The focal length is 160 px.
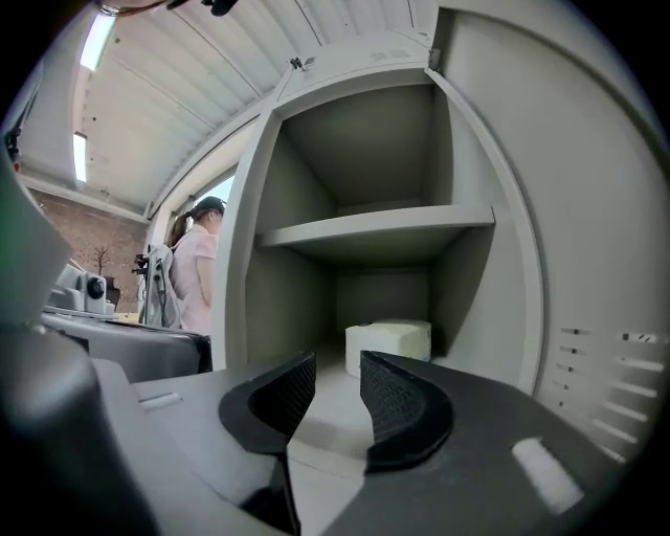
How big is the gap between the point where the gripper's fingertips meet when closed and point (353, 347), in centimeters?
12.8

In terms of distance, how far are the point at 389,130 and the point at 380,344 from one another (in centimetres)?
37.5

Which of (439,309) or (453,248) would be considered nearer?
(453,248)

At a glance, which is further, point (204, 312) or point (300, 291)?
point (204, 312)

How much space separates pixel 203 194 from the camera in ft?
6.002

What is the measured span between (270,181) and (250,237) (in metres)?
0.121

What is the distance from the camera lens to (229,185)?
5.071 feet

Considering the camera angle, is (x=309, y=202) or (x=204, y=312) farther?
(x=204, y=312)

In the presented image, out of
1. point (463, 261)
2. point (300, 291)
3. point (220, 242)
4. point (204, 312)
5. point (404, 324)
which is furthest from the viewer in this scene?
point (204, 312)

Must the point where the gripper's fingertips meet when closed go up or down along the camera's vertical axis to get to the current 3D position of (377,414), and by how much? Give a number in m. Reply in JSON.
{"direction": "down", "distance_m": 0.042}

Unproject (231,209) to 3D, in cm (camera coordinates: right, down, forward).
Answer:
(-11.8, -6.9, 15.5)

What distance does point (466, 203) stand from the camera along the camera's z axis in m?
0.167

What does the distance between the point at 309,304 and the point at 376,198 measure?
395 mm

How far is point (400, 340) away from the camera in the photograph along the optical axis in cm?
17.4

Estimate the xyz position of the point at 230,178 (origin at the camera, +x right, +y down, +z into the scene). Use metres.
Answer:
(-1.283, -1.127, 1.571)

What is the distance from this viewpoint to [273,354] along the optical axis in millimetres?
225

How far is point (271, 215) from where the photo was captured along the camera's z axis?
0.232 m

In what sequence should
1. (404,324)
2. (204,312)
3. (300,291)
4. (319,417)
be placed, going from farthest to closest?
(204,312), (300,291), (404,324), (319,417)

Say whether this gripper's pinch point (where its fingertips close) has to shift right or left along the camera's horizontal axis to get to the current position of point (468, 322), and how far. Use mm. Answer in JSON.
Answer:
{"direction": "right", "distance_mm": 194}

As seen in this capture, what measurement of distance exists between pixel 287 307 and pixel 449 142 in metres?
0.379

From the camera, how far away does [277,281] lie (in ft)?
0.823

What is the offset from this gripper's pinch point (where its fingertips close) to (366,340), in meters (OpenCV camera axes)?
(0.049, 0.041, 0.093)

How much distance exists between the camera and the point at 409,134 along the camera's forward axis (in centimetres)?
24.4

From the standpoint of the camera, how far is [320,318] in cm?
40.4

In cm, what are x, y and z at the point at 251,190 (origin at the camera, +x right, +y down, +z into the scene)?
(-10.1, -9.7, 16.6)

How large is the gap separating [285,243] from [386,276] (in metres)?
0.362

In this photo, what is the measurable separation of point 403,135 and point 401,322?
0.363 metres
